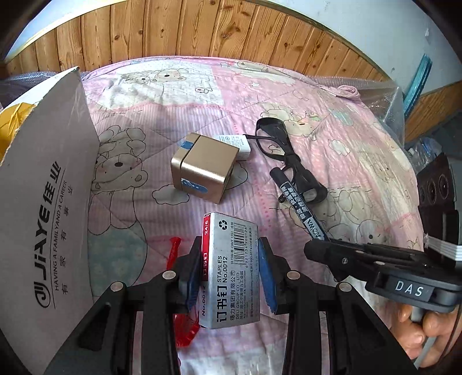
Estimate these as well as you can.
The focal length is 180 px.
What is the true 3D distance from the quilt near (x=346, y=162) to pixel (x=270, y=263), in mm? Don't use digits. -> two hundred ninety-seven millimetres
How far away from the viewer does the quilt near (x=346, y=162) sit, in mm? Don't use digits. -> two hundred eighty-five millimetres
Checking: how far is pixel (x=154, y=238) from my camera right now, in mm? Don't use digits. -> one hundred fifty-three millimetres
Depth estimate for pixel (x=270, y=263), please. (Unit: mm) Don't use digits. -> ninety-two millimetres
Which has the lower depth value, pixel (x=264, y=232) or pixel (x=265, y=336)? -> pixel (x=265, y=336)
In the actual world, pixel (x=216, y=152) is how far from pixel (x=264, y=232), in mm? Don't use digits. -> ninety-five millimetres
